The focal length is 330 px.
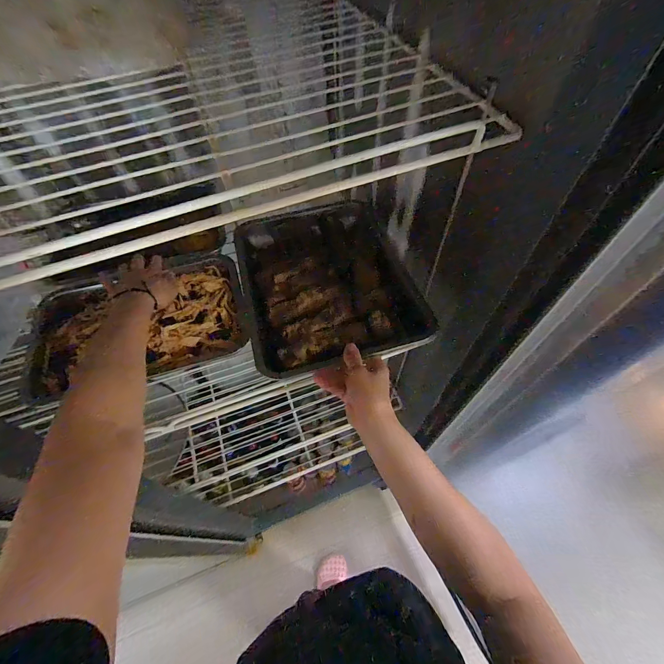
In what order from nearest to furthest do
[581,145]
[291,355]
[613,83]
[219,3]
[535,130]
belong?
[613,83] < [581,145] < [535,130] < [291,355] < [219,3]

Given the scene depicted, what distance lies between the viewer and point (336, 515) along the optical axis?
1.18m

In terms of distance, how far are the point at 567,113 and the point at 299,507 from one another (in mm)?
1244

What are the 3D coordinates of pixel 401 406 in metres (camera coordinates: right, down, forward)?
(0.165, 0.176, 0.782)

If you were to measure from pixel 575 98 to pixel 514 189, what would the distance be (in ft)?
0.27

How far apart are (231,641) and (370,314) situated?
1208 millimetres

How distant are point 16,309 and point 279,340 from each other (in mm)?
407

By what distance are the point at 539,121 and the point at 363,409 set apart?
1.032 feet

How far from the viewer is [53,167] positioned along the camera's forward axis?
28.8 cm

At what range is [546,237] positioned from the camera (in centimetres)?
30.4

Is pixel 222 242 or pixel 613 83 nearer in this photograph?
pixel 613 83

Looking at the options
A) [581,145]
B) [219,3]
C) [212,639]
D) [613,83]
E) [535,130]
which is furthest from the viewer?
[212,639]

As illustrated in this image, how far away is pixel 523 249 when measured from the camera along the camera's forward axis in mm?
340

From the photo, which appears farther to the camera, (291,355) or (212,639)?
(212,639)

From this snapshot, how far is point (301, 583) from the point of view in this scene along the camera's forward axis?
3.731ft

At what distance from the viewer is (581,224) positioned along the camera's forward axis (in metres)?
0.27

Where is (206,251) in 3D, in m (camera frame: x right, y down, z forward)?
(-0.225, -0.145, 0.593)

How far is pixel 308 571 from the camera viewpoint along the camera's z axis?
3.759 feet

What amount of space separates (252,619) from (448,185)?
4.521ft

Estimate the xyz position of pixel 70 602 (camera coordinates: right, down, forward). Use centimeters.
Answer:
(-16.9, 17.5, 21.3)

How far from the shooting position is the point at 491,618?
31.4cm

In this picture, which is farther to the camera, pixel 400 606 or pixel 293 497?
pixel 293 497

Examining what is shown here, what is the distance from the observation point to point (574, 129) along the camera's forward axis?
0.826 ft
